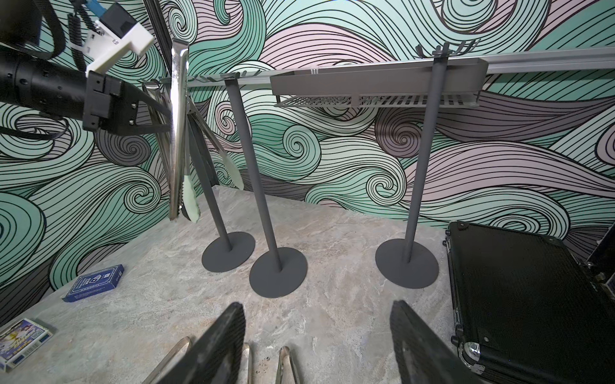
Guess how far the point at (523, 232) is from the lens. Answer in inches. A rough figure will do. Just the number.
20
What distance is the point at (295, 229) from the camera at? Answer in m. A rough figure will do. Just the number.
0.65
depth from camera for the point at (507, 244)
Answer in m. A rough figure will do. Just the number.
0.47
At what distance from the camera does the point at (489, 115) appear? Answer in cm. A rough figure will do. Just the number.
47
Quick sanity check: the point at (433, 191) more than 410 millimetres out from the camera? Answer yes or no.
Yes
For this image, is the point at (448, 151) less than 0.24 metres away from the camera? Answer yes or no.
No
